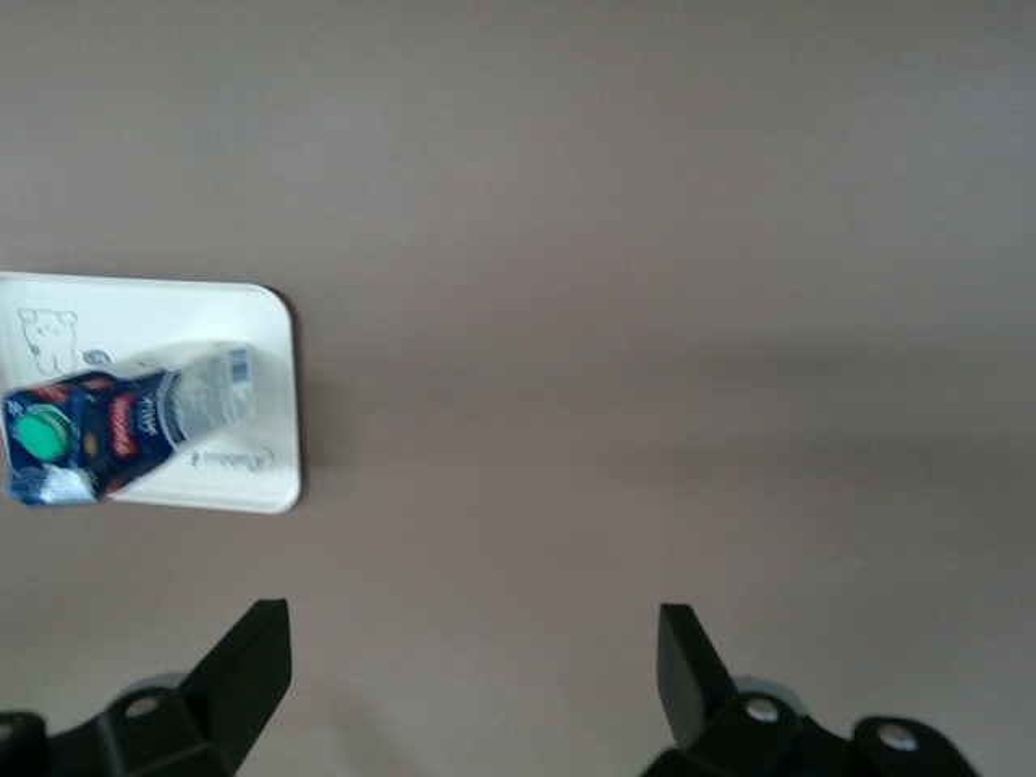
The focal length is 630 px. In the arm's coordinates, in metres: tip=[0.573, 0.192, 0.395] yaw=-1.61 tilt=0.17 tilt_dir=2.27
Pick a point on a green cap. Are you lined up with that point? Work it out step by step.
Green cap: pixel (41, 429)
Going straight down, the gripper lands at: (561, 356)
Error right in the picture ≈ -0.318 m
Error up in the picture ≈ -0.013 m
Picture right, in the arm's axes = (cos(yaw), sin(yaw)) = (cos(-1.61), sin(-1.61)) = (-0.039, -0.999)
Picture up, in the arm's axes = (-sin(yaw), cos(yaw)) = (0.999, -0.039)
Move = error right × picture right + error up × picture up = -0.318 × (-0.039, -0.999) + (-0.013) × (0.999, -0.039) = (-0.001, 0.318) m
Target = tip + move = (0.573, 0.192) + (-0.001, 0.318) = (0.572, 0.510) m
Length of the move = √((-0.001)² + 0.318²) = 0.318 m
Lined up (within 0.02 m)? 0.318 ≥ 0.02, so no
